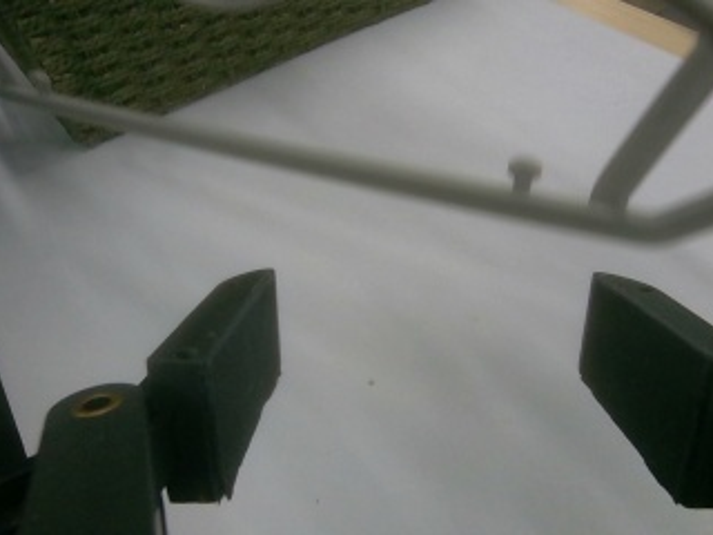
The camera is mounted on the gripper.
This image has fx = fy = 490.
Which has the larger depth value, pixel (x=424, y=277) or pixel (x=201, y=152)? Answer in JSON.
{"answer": "pixel (x=201, y=152)"}
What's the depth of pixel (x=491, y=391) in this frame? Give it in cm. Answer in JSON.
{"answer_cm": 21.5}
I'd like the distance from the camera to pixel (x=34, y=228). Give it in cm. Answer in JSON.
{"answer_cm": 29.8}
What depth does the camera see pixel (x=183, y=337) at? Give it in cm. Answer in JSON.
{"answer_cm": 7.6}
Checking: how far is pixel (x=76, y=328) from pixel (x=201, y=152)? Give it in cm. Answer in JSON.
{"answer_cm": 13.7}
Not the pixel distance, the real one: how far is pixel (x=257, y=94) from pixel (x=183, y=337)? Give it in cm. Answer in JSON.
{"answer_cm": 32.7}
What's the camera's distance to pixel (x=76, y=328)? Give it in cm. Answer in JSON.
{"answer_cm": 25.3}
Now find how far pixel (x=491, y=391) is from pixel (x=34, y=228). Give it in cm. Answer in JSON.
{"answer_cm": 27.6}
